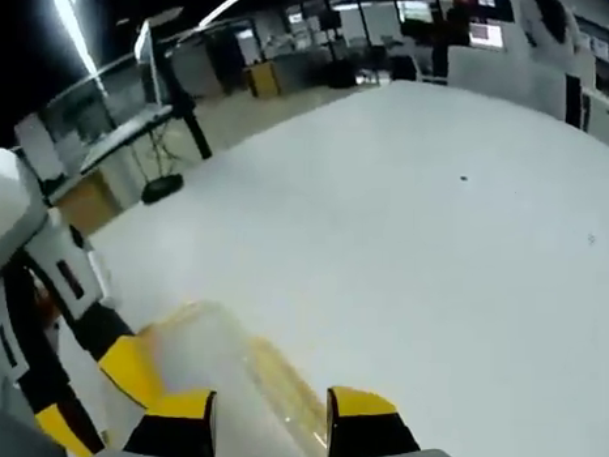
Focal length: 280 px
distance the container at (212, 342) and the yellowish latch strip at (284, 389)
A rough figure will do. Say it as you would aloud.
Eighty-four millimetres.
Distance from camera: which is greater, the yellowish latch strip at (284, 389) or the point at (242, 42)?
The point at (242, 42).
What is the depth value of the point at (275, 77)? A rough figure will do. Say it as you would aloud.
Four thousand three hundred twenty-seven millimetres.
